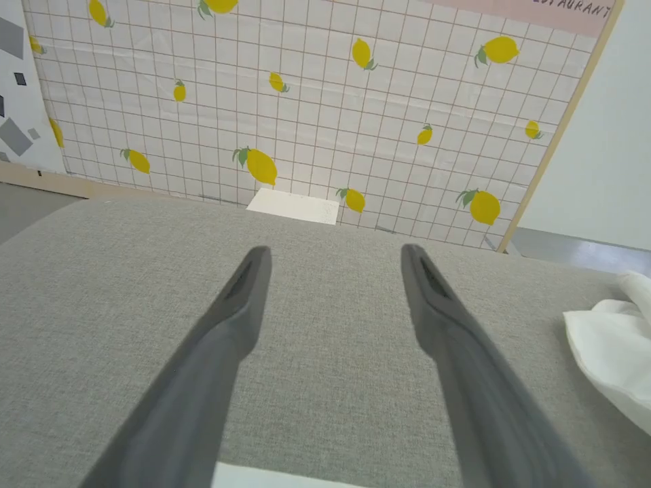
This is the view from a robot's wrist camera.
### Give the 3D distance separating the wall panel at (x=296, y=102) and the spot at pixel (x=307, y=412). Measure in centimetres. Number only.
73.0

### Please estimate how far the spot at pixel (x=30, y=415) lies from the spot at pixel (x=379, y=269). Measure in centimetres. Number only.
26.8

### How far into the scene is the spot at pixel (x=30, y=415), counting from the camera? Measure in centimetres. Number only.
17.4

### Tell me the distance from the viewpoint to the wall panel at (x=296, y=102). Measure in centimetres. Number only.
77.6

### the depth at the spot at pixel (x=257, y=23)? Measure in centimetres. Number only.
69.1

